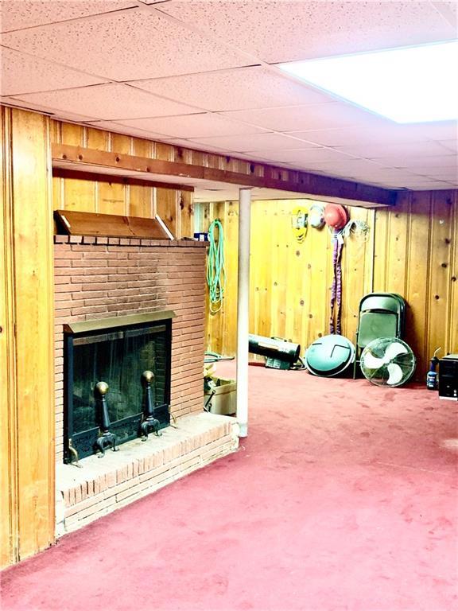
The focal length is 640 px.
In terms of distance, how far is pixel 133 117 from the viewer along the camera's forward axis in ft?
10.5

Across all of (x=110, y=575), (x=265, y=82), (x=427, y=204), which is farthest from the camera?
(x=427, y=204)

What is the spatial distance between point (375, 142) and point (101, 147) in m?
1.66

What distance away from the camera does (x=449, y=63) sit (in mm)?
2277

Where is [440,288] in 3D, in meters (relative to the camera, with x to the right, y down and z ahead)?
(2.47, -0.20, 7.40)

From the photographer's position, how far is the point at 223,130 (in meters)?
3.56

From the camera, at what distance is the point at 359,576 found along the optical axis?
3057mm

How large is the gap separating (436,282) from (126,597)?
18.5 ft

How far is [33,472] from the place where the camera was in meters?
3.18

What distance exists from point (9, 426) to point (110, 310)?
129 cm

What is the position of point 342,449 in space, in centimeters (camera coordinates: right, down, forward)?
(89, 112, 497)

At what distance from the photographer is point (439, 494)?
4.07 metres

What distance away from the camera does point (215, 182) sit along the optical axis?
464cm

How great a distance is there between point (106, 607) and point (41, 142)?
85.5 inches

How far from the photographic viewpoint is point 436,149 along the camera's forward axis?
4.20 metres

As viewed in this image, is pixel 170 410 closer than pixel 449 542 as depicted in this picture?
No

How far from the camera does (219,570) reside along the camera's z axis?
122 inches

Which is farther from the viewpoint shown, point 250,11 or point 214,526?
point 214,526

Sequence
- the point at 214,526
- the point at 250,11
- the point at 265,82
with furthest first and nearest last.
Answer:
the point at 214,526, the point at 265,82, the point at 250,11

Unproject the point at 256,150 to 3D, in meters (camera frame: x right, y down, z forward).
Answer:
(0.19, -1.05, 4.32)

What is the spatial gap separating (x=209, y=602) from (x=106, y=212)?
8.17ft

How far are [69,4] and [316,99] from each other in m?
1.35
